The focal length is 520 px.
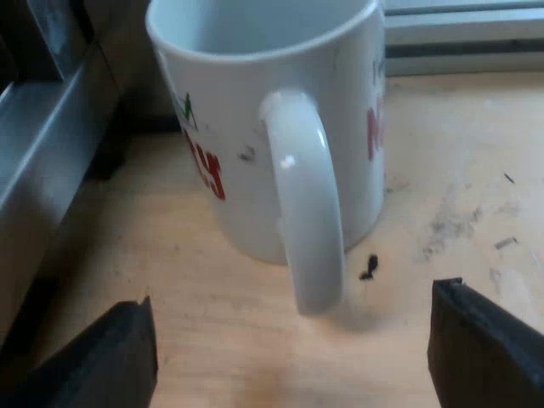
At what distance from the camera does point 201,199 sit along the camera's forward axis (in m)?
0.26

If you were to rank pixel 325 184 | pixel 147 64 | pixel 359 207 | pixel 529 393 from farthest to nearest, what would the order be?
pixel 147 64, pixel 359 207, pixel 325 184, pixel 529 393

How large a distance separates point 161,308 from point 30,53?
12.9 centimetres

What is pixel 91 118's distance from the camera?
0.25 m

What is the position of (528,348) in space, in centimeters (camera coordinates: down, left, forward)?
(2.1, -3.9, 8.3)

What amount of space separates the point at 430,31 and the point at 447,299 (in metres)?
0.21

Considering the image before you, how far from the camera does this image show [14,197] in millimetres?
201

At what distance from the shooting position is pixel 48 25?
23.0 centimetres

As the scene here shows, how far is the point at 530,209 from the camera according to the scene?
22.7 cm

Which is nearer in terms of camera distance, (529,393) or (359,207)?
(529,393)

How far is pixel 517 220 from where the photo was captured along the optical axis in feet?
0.74

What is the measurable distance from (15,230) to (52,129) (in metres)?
0.05

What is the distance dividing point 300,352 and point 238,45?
0.428 feet

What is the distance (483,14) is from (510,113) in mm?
55

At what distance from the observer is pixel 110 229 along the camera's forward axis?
0.818ft

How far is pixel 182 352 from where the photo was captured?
0.657ft

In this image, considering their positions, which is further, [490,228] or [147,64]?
[147,64]

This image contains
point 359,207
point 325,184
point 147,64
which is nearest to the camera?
point 325,184

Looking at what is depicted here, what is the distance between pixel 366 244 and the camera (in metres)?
0.23

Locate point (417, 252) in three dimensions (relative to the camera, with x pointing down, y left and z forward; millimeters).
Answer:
(17, -58, 219)

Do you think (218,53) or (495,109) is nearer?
(218,53)

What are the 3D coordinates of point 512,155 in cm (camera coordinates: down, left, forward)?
(-2.8, -11.2, 25.1)

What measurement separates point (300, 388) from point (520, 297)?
3.57 inches
